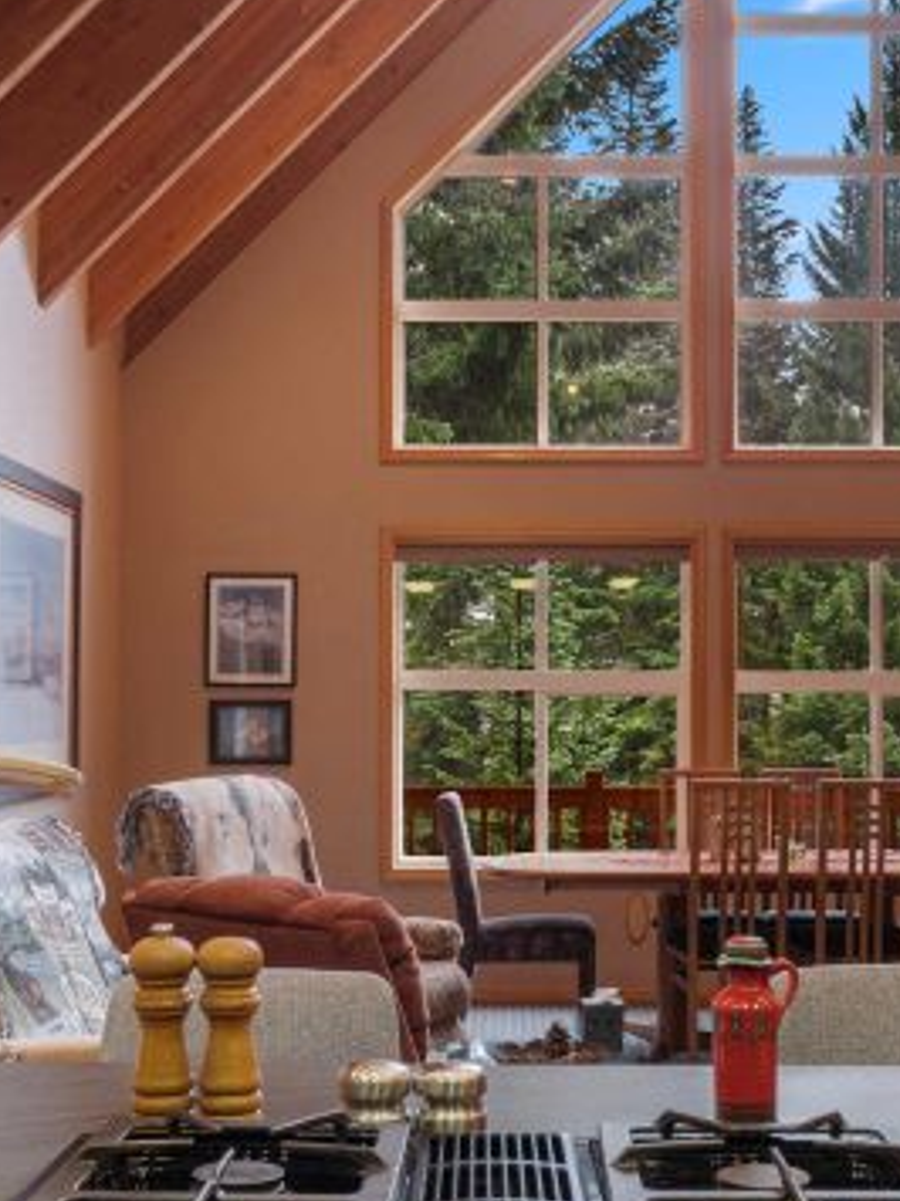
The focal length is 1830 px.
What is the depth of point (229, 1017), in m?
1.637
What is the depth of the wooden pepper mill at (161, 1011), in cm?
163.9
